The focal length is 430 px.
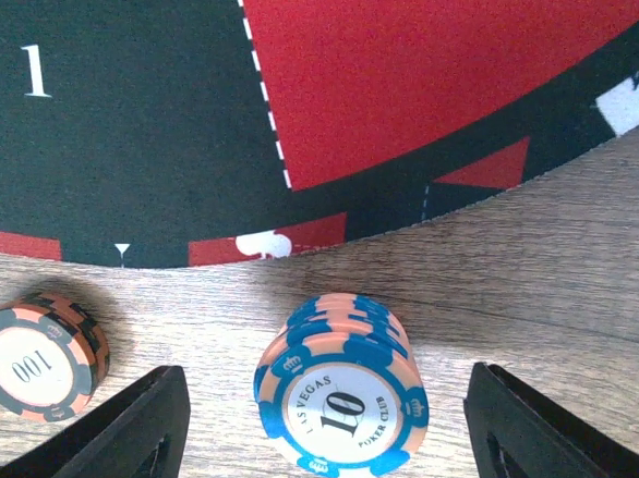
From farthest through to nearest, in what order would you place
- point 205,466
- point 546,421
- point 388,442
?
point 205,466
point 388,442
point 546,421

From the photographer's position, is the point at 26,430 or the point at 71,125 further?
the point at 26,430

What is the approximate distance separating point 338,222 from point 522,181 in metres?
0.047

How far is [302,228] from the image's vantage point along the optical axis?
4.56 inches

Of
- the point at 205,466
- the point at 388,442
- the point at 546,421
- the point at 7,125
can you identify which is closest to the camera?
the point at 546,421

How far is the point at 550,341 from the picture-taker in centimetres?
11.8

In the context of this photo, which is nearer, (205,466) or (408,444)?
(408,444)

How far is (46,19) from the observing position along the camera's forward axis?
10.9 centimetres

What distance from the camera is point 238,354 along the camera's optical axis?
133 mm

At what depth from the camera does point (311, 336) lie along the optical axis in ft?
0.314

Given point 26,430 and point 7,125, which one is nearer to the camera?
point 7,125

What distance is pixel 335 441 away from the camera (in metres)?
0.099

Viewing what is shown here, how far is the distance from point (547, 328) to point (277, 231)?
0.080 metres

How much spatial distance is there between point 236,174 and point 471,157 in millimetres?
61

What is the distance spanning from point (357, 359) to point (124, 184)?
8.0 centimetres

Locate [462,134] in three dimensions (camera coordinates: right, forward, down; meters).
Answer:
(0.035, 0.104, -0.026)

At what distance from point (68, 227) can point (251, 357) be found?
6.7 centimetres

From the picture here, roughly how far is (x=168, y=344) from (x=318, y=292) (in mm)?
53

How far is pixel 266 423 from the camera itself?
100 millimetres

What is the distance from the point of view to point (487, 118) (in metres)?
0.102

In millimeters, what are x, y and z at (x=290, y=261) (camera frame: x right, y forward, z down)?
(-8, 122, 7)

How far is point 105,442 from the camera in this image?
6.2 cm

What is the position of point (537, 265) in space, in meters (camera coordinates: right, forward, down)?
(0.058, 0.113, 0.007)
